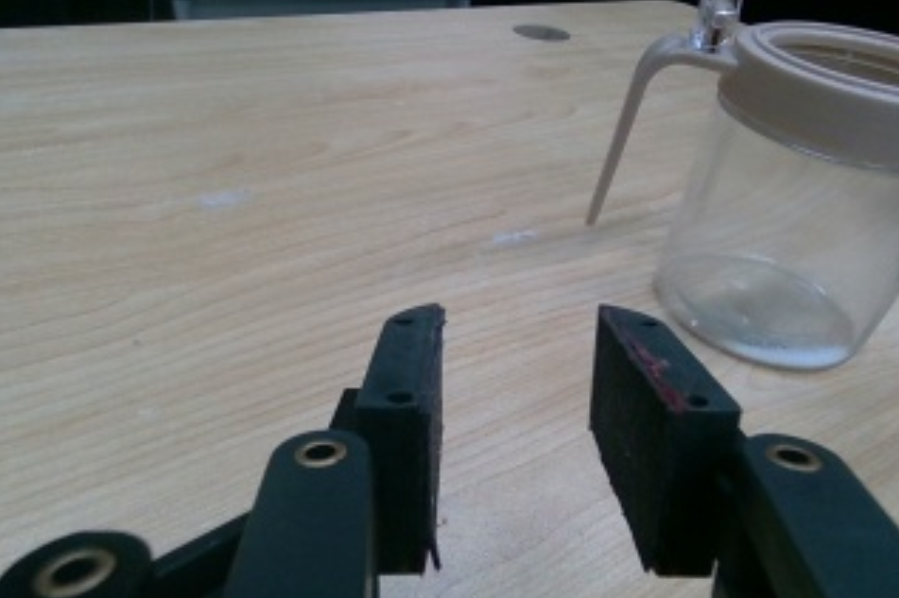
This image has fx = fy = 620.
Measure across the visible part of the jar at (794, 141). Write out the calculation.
Actual size ~ 11.4 cm
Edges: (673, 313), (873, 31)
Size in the image = sqrt((873 - 673)**2 + (313 - 31)**2) = 346 px
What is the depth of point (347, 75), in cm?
39.6
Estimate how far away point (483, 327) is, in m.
0.216
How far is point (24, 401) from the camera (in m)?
0.172
